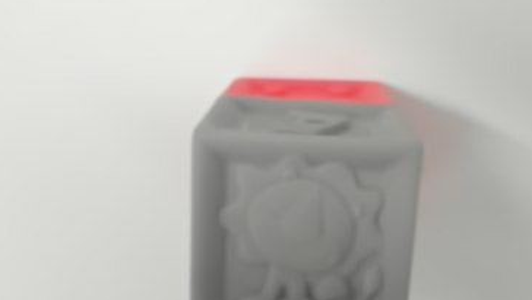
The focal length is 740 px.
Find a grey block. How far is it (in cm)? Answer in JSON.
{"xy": [306, 183], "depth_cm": 17.7}
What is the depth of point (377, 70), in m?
0.272
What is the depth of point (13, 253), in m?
0.292
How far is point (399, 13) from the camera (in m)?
0.267
